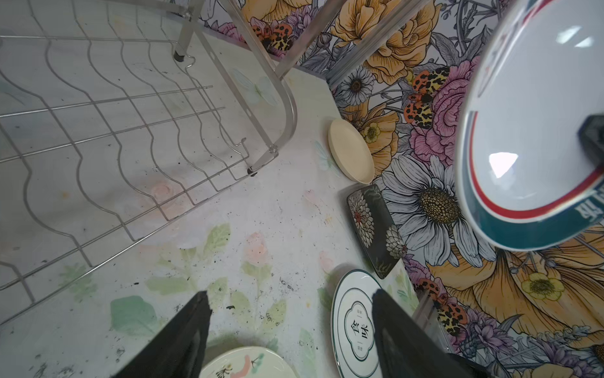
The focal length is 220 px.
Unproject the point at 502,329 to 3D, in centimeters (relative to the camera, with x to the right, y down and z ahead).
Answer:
(50.6, 33.1, 58.8)

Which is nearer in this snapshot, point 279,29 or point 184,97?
point 184,97

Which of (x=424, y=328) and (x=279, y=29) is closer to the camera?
(x=279, y=29)

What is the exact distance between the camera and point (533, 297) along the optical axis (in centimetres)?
54.3

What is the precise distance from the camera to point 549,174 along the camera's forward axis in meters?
0.175

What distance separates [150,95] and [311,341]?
43.0cm

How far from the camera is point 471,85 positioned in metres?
0.134

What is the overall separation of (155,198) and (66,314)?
126 mm

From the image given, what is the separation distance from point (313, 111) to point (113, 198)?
49.6 centimetres

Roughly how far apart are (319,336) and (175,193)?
0.310 m

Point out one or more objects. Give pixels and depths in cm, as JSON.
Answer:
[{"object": "plain cream plate", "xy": [350, 154], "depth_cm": 64.1}]

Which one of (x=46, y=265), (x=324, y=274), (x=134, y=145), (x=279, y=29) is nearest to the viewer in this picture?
(x=46, y=265)

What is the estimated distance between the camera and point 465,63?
1.854 ft

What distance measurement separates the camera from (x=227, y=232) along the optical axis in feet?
1.047

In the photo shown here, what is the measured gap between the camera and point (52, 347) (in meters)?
0.179

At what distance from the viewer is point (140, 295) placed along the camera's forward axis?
0.229 meters

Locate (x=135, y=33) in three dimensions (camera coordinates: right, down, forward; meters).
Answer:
(-0.266, -0.232, 0.324)

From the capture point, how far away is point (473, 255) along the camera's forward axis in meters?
0.607
